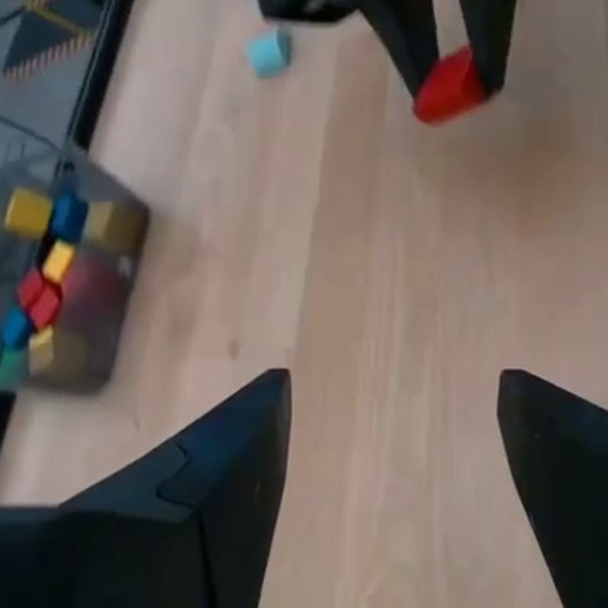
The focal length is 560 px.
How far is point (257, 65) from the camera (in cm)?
45.4
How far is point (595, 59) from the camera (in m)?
0.314
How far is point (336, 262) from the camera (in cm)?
36.0
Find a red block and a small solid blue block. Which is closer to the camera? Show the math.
Red block: pixel (451, 93), depth ≈ 24.9 cm
Small solid blue block: pixel (269, 48), depth ≈ 44.7 cm
Compare the depths: 24.9 < 44.7
Closer to the camera: red block
